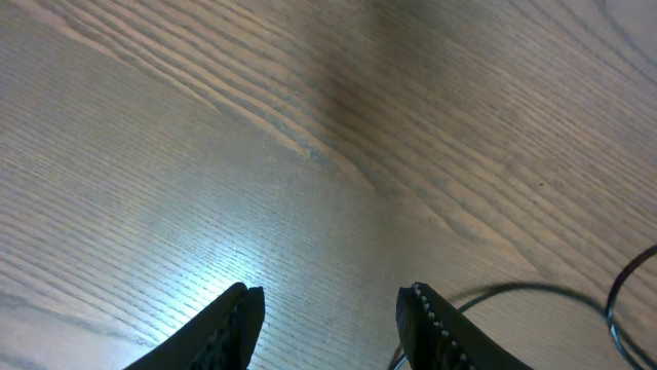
What's the distance from my viewpoint to the point at (363, 258)? Round it.
Answer: About 27 centimetres.
If you measured from the camera, would the point at (592, 331) or the point at (53, 270) be closer?
Answer: The point at (53, 270), it seems.
i need the depth for the point at (126, 190)
Round it.
Answer: 25 centimetres.
Give the depth of the point at (438, 102) relative to the camera. Round it.
Answer: Approximately 28 centimetres.
Camera distance of the point at (395, 76)? Round it.
Answer: Depth: 27 centimetres.
At what distance from the camera does the point at (180, 216) appear? Round it.
Answer: Estimated at 26 centimetres.
